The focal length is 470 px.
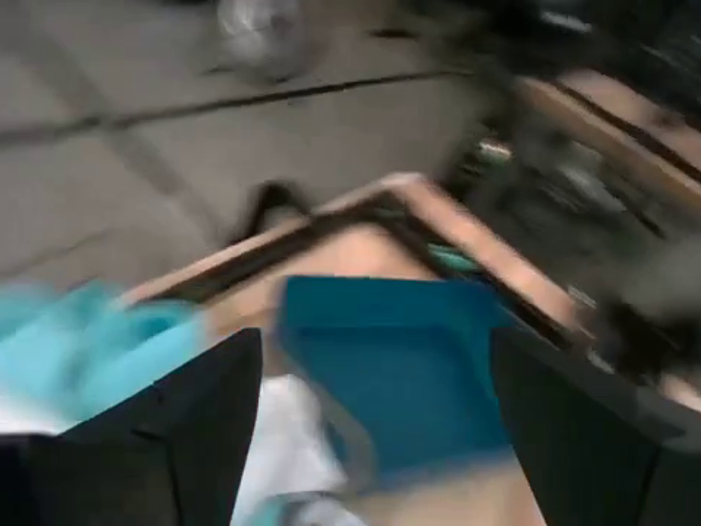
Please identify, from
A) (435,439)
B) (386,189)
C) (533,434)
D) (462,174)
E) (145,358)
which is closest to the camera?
(533,434)

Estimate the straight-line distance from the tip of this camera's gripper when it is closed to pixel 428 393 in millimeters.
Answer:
385

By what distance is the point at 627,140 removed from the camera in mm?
1658

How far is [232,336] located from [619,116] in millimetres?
2118

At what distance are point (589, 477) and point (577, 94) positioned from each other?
6.944ft

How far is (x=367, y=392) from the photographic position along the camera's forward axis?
1.457ft

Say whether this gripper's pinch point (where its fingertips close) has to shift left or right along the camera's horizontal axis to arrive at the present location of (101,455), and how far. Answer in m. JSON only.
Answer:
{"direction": "left", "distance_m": 0.031}

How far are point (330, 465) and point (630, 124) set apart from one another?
1.987m

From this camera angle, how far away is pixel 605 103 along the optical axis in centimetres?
193.6

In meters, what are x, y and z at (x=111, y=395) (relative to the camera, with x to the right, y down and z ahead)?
(-0.127, 0.070, 0.246)

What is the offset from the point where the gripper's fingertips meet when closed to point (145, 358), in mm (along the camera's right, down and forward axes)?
(-121, 33, 148)

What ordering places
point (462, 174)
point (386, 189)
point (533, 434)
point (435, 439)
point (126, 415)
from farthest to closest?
1. point (462, 174)
2. point (386, 189)
3. point (435, 439)
4. point (533, 434)
5. point (126, 415)

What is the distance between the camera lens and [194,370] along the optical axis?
0.260ft

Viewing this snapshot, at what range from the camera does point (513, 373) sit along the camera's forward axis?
9.4 centimetres

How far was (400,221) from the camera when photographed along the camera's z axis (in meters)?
0.660

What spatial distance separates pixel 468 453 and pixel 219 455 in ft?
1.309

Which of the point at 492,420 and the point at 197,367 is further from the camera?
the point at 492,420

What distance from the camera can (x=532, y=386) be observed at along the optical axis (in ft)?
0.286

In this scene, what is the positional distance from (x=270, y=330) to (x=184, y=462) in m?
0.386

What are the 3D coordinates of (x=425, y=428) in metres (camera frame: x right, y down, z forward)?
(0.069, 0.153, 0.436)

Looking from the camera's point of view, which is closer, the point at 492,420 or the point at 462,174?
the point at 492,420

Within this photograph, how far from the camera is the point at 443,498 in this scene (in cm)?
39.9

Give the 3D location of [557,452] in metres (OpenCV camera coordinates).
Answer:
(0.035, 0.032, 0.081)

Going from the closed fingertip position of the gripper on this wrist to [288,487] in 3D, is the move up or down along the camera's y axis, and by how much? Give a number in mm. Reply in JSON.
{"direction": "down", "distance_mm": 97}

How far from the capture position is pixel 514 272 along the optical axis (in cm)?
69.8

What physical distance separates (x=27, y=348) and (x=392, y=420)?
0.296 meters
